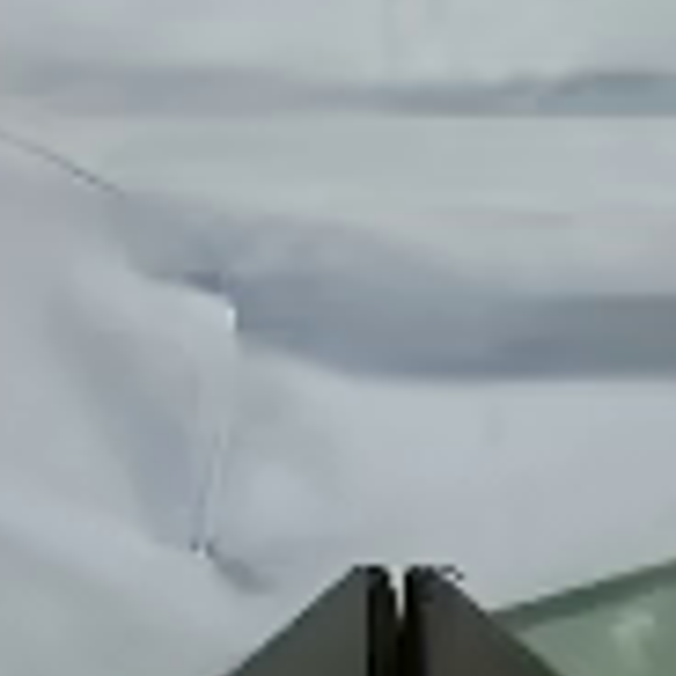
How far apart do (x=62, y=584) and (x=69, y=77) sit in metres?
0.101

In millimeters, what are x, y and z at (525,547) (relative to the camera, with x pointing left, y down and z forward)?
(-44, 50, 417)

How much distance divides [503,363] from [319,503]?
0.060 metres

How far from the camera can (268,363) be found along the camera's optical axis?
1.247 feet

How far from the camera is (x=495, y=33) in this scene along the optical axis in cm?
41.8

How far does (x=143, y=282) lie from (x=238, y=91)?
48 mm

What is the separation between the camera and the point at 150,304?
1.193 feet

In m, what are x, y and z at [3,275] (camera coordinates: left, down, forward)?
(0.065, -0.012, 0.346)

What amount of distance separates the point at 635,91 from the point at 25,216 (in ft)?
0.557

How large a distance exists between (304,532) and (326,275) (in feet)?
0.184

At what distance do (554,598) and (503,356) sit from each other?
61 mm

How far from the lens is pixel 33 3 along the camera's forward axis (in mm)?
352

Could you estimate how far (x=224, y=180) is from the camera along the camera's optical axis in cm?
37.3

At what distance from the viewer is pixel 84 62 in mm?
358

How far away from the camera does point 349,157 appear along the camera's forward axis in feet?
1.284

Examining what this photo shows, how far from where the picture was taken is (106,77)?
0.361 m

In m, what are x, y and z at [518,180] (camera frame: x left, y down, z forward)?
(-0.043, -0.037, 0.417)

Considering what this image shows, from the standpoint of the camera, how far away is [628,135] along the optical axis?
1.442 feet
